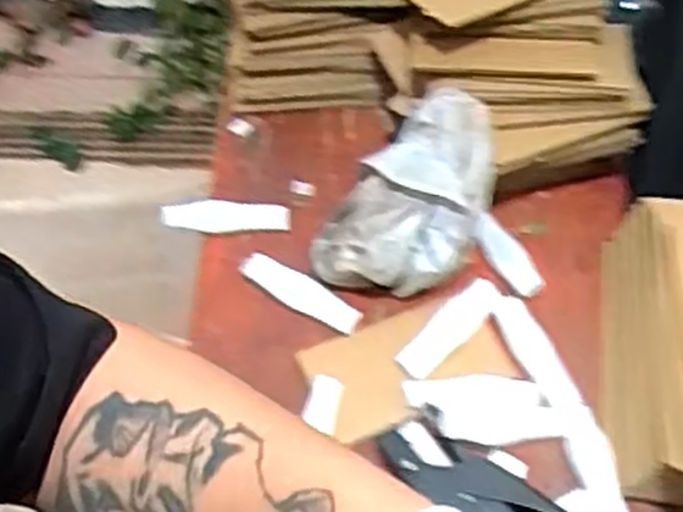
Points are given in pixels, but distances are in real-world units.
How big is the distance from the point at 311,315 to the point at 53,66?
1578 millimetres

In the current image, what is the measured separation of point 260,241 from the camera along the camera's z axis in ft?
2.401

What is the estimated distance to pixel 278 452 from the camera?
12.09 inches

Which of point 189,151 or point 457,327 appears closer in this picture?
point 457,327

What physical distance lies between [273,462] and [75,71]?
6.118 ft

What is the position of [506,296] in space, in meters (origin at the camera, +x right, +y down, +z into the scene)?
(0.123, 0.031, 0.672)

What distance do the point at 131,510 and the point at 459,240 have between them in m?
0.369

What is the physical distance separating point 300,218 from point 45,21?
1601 millimetres

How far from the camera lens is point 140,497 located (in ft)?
1.068

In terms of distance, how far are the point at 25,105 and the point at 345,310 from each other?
1.517m

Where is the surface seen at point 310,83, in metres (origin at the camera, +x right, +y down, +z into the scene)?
(-0.026, -0.149, 0.793)

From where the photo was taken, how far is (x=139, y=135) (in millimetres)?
1894

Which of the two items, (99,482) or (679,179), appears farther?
(679,179)

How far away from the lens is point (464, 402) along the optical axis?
0.637 meters

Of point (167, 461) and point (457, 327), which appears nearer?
point (167, 461)

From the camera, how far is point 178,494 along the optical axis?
317mm

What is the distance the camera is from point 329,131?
0.792 metres

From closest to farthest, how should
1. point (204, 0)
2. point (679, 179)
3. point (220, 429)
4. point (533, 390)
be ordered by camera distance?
point (220, 429)
point (533, 390)
point (679, 179)
point (204, 0)

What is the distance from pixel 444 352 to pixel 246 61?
31.3 centimetres

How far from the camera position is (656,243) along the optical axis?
2.132ft

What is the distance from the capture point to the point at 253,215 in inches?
28.83

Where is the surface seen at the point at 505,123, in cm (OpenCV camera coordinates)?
(12.4, -10.0, 68.6)

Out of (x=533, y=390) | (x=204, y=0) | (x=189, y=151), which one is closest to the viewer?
(x=533, y=390)
